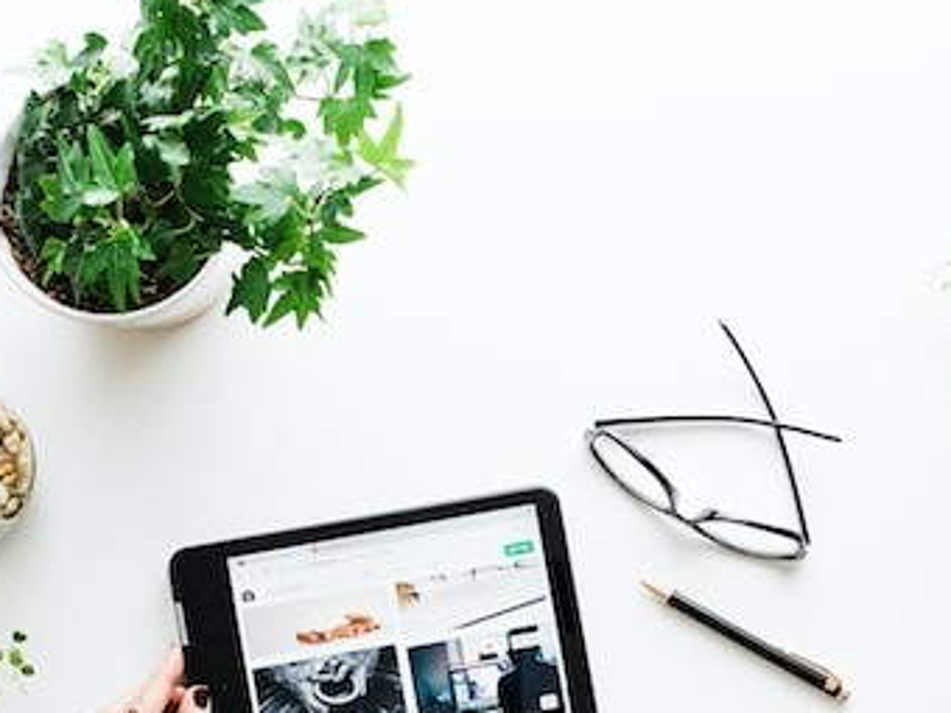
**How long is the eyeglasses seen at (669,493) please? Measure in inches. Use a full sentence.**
From one end to the other, the eyeglasses seen at (669,493) is roughly 5in.

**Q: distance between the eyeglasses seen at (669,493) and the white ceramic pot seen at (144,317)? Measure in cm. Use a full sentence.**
Between the eyeglasses seen at (669,493) and the white ceramic pot seen at (144,317), the distance is 30cm.

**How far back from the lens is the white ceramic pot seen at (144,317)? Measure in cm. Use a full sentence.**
The white ceramic pot seen at (144,317) lies at roughly 132cm from the camera.

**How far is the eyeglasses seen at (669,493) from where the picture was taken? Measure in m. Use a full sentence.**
From where the picture was taken, the eyeglasses seen at (669,493) is about 1.38m away.

